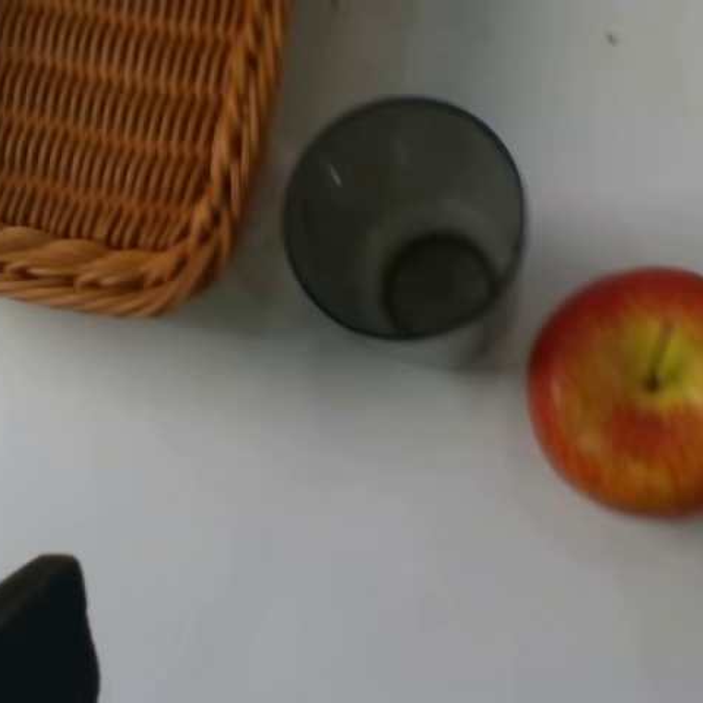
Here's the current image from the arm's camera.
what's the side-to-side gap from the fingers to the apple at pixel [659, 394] right: 0.073 meters
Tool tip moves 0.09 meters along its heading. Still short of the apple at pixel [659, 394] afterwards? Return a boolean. true
